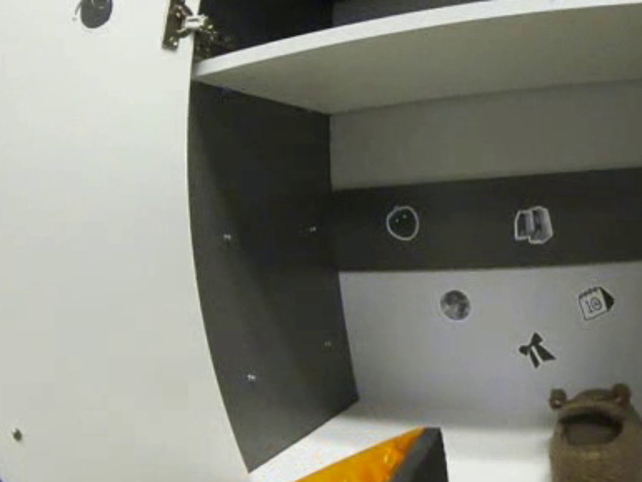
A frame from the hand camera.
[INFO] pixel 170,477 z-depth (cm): 41.1
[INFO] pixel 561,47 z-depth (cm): 38.5
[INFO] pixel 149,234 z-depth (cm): 43.6
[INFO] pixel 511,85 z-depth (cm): 53.4
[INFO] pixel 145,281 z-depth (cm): 43.1
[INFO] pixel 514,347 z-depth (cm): 61.3
